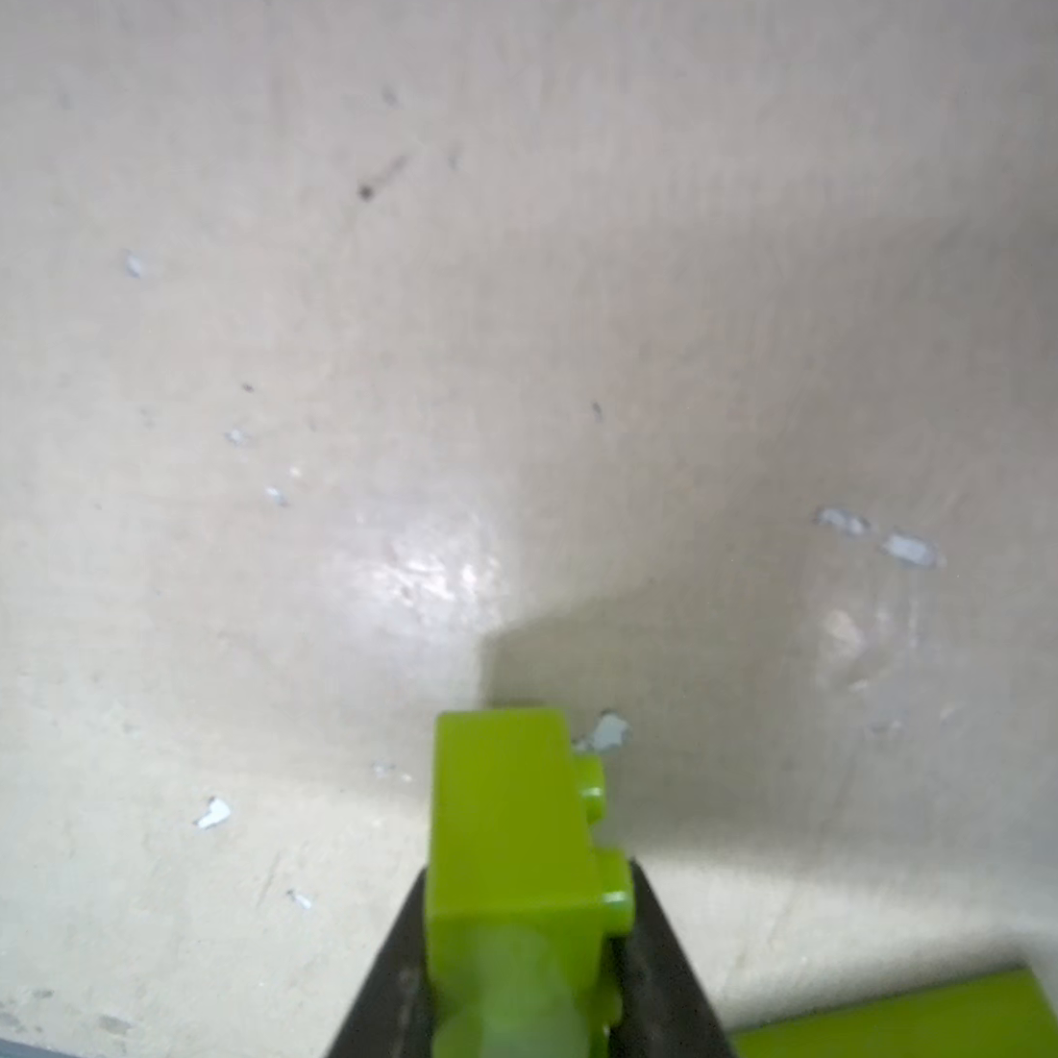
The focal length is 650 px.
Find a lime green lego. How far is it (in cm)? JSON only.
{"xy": [530, 901], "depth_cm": 6.9}
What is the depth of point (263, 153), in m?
0.088
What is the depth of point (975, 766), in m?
0.096
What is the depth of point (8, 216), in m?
0.098
